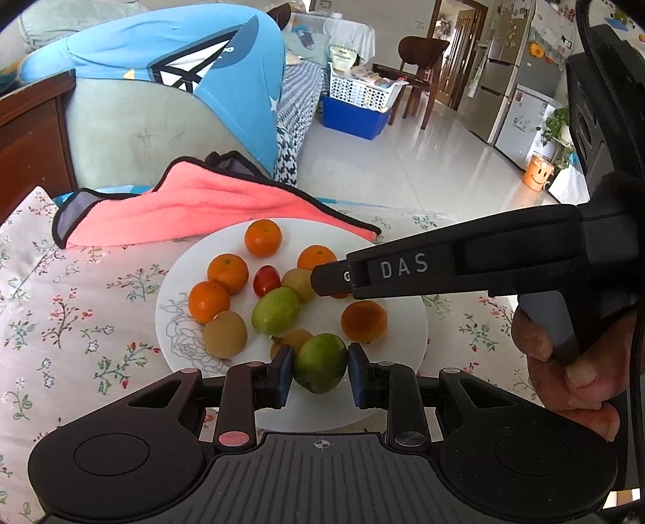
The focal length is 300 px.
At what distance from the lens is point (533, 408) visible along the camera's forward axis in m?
0.061

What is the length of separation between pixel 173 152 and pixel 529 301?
1.307 feet

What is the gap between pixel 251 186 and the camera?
300mm

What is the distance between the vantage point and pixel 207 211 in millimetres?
286

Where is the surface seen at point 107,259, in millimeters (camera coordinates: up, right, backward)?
(19, -210, -237)

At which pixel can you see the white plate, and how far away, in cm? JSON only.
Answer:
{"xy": [407, 323], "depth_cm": 22.6}

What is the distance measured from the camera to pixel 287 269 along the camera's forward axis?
0.260 meters

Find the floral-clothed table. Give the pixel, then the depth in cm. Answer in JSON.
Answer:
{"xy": [81, 315], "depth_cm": 18.7}

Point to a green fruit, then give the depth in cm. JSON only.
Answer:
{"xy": [321, 363], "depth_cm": 13.6}

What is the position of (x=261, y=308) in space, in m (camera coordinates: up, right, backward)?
(-0.020, -0.042, -0.198)

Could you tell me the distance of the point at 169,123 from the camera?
0.302m

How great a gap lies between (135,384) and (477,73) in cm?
381.2

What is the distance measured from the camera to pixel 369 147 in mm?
1534

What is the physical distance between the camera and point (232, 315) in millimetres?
188

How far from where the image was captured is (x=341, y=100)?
1.511 m

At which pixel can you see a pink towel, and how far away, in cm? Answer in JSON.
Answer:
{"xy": [194, 210], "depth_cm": 28.0}

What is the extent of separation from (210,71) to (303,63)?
4.640ft

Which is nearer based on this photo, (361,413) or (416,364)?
(361,413)

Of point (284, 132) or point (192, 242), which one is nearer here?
point (192, 242)

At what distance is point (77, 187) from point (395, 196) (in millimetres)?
1074

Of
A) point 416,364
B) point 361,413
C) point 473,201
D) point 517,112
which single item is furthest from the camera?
point 517,112
